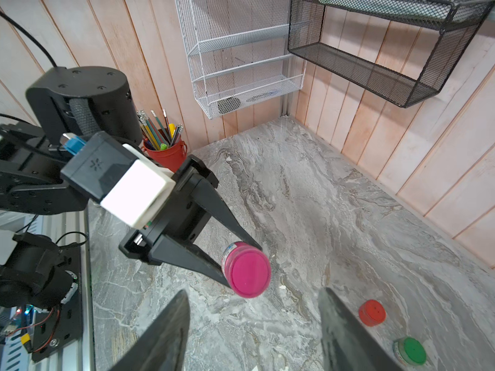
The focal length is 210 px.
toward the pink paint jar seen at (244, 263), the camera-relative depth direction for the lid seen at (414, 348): closer
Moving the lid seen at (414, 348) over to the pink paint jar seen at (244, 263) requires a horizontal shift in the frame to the left.
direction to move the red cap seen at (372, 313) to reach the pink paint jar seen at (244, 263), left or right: left
